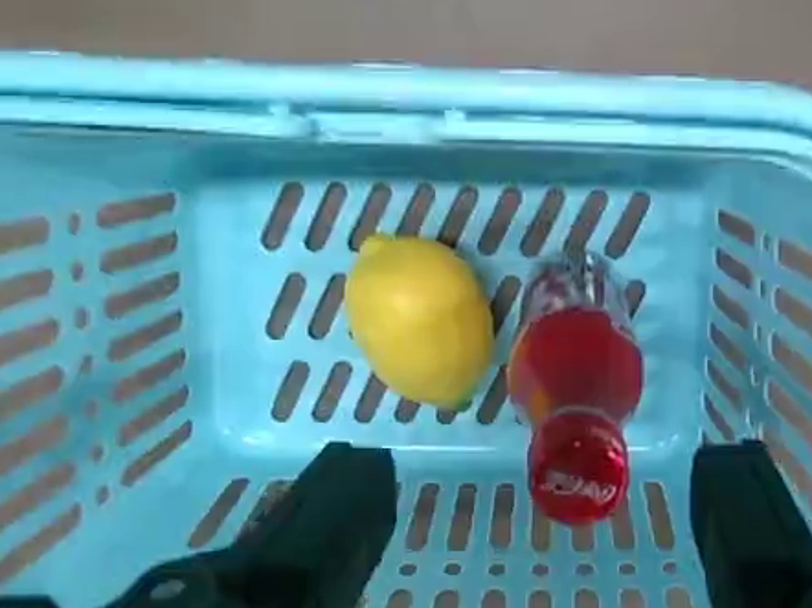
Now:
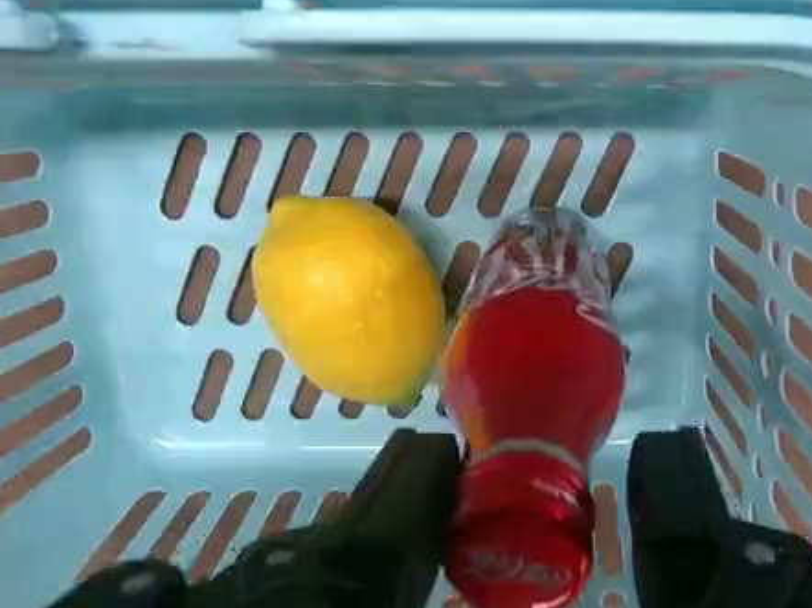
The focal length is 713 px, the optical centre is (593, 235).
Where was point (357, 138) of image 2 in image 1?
[425, 189]
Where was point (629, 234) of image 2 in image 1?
[643, 273]
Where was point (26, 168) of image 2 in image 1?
[166, 205]
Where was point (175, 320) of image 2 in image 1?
[264, 334]
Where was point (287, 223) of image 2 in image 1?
[375, 256]
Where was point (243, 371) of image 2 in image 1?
[317, 380]
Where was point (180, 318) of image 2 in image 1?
[269, 333]
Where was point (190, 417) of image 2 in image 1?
[268, 418]
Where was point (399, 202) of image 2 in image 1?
[456, 242]
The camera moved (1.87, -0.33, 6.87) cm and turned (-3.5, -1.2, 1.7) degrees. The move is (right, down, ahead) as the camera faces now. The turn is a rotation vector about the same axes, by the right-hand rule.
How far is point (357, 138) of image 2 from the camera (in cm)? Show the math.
Match in image 1: (425, 189)
Lens distortion: small
Without the rotation = (425, 189) rotated by (3.5, 1.2, -1.7) degrees = (438, 150)
Parallax in x = 438 - 357 = 81 px
Pixels from centre = 438 - 593 = -155 px
Depth = (focal length * move right - pixels from centre * move ahead) / parallax = (713 * 1.87 - (-155) * 6.87) / 81 = (1333.31 - (-1064.85)) / 81 = 2398.16 / 81 = 29.6 cm
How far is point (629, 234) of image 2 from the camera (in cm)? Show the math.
Match in image 1: (643, 273)
Lens distortion: small
Without the rotation = (643, 273) rotated by (3.5, 1.2, -1.7) degrees = (658, 228)
Parallax in x = 658 - 629 = 29 px
Pixels from centre = 658 - 593 = 65 px
Depth = (focal length * move right - pixels from centre * move ahead) / parallax = (713 * 1.87 - 65 * 6.87) / 29 = (1333.31 - 446.55) / 29 = 886.76 / 29 = 30.6 cm
